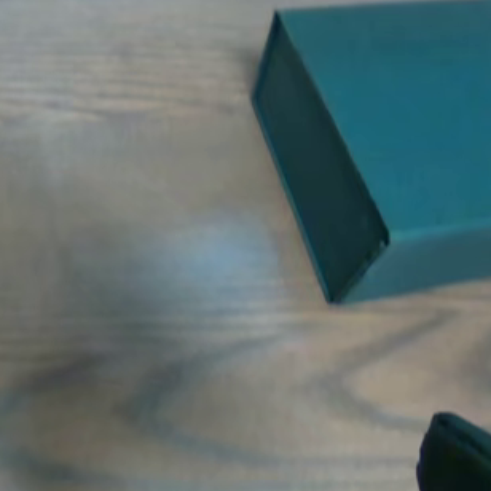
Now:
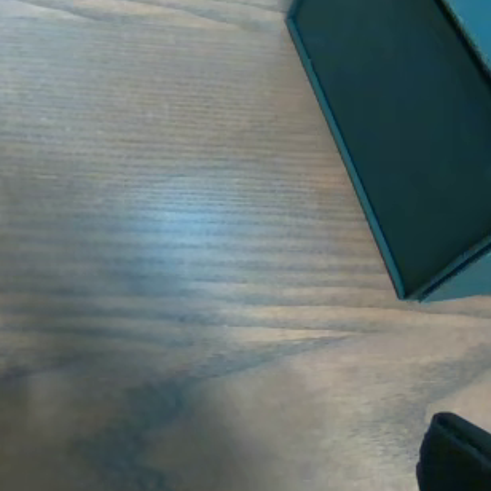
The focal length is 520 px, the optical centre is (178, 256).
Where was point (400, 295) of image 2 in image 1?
[328, 301]
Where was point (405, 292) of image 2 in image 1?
[330, 299]
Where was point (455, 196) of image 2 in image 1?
[347, 238]
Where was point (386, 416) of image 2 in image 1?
[316, 383]
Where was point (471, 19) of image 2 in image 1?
[347, 126]
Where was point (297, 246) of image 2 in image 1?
[256, 272]
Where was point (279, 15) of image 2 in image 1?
[246, 96]
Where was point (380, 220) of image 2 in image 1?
[313, 251]
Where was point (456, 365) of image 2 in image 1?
[367, 347]
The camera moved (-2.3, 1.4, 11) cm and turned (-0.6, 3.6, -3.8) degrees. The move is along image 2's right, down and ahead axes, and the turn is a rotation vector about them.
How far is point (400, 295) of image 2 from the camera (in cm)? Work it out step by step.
Match in image 1: (328, 301)
Lens distortion: small
With the camera's turn undone = (328, 301) rotated by (0.6, -3.6, 3.8) degrees = (290, 303)
Disparity in x = 290 - 400 = -110 px
Pixels from centre = 290 - 178 = 112 px
Depth = (focal length * move right - pixels from centre * move ahead) / disparity = (520 * (-2.3) - 112 * 11) / (-110) = (-1196 - 1232) / (-110) = -2428 / (-110) = 22.1 cm
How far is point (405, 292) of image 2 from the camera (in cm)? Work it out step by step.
Match in image 1: (330, 299)
Lens distortion: small
With the camera's turn undone = (330, 299) rotated by (0.6, -3.6, 3.8) degrees = (292, 302)
Disparity in x = 292 - 405 = -113 px
Pixels from centre = 292 - 178 = 114 px
Depth = (focal length * move right - pixels from centre * move ahead) / disparity = (520 * (-2.3) - 114 * 11) / (-113) = (-1196 - 1254) / (-113) = -2450 / (-113) = 21.7 cm
